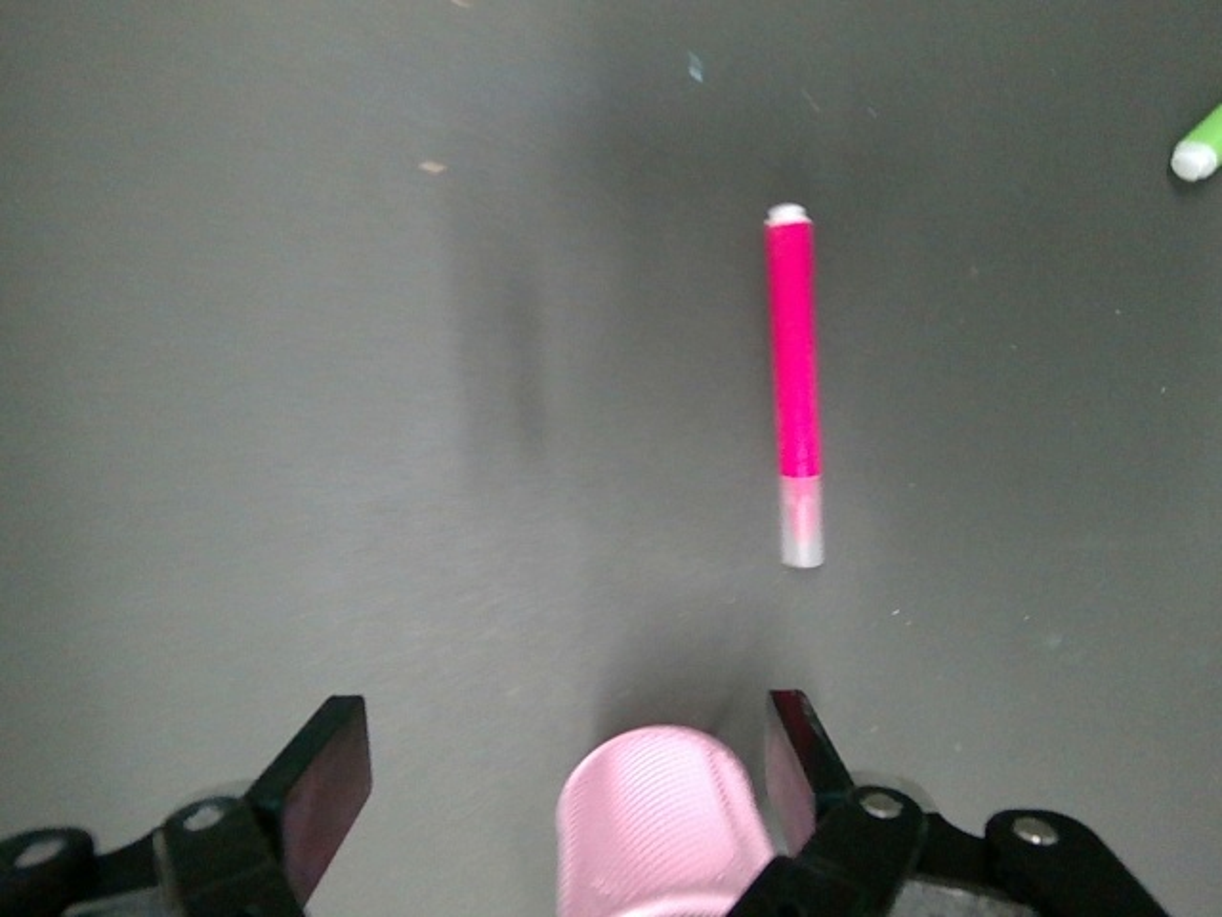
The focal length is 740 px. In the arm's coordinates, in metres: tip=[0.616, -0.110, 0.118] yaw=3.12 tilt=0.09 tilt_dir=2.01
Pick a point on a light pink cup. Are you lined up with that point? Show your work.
Light pink cup: pixel (659, 826)
Spot straight below the gripper: (578, 569)
Gap right in the picture ~ 0.027 m
Gap up in the picture ~ -0.072 m
Picture right, in the arm's axes = (cos(yaw), sin(yaw)) = (cos(3.12), sin(3.12)) = (-1.000, 0.022)
Picture up, in the arm's axes = (-sin(yaw), cos(yaw)) = (-0.022, -1.000)
Move = gap right * picture right + gap up * picture up = 0.027 * (-1.000, 0.022) + (-0.072) * (-0.022, -1.000) = (-0.025, 0.073) m
Goal = tip + move = (0.616, -0.110) + (-0.025, 0.073) = (0.591, -0.037) m
Distance to move = sqrt((-0.025)**2 + 0.073**2) = 0.077 m
Lined up (within 0.02 m)? 0.077 >= 0.02, so no
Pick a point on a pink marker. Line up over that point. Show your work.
Pink marker: pixel (787, 230)
Spot straight below the gripper: (578, 569)
Gap right in the picture ~ 0.078 m
Gap up in the picture ~ 0.127 m
Picture right, in the arm's axes = (cos(yaw), sin(yaw)) = (cos(3.12), sin(3.12)) = (-1.000, 0.022)
Picture up, in the arm's axes = (-sin(yaw), cos(yaw)) = (-0.022, -1.000)
Move = gap right * picture right + gap up * picture up = 0.078 * (-1.000, 0.022) + 0.127 * (-0.022, -1.000) = (-0.081, -0.125) m
Goal = tip + move = (0.616, -0.110) + (-0.081, -0.125) = (0.535, -0.235) m
Distance to move = sqrt((-0.081)**2 + (-0.125)**2) = 0.149 m
Already lined up (within 0.02 m)? 0.149 >= 0.02, so no
